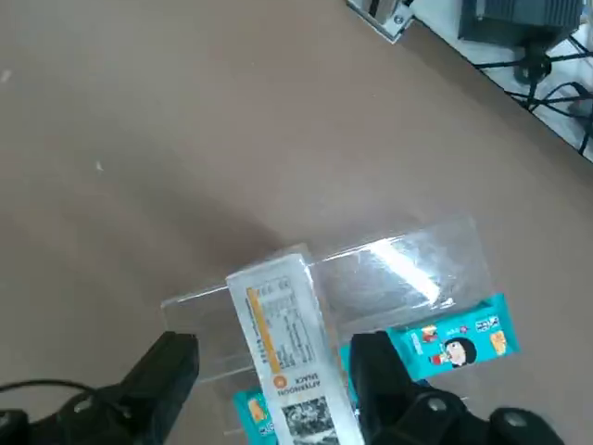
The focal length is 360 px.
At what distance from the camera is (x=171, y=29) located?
470 mm

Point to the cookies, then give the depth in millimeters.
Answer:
(290,356), 158 millimeters

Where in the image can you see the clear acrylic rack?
(407,269)

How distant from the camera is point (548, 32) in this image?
42.4cm

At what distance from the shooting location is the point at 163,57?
0.470 m

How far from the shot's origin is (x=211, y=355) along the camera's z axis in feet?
1.063

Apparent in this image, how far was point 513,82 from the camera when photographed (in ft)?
1.522

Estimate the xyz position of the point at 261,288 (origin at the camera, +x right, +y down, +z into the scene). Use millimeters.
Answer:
(-17, 28, 159)

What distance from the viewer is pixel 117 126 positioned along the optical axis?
0.471 metres

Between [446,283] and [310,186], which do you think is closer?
[446,283]

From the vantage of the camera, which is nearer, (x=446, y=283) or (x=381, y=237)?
(x=446, y=283)

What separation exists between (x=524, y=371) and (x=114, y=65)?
0.671 meters

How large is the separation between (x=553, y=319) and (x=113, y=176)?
604 mm

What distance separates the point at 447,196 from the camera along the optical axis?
46.2 cm

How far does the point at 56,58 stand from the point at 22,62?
0.044 metres

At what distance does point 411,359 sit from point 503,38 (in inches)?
15.99

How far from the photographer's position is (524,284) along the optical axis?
0.460 m

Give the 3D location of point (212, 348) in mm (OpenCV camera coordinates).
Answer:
(-79, 110, 324)
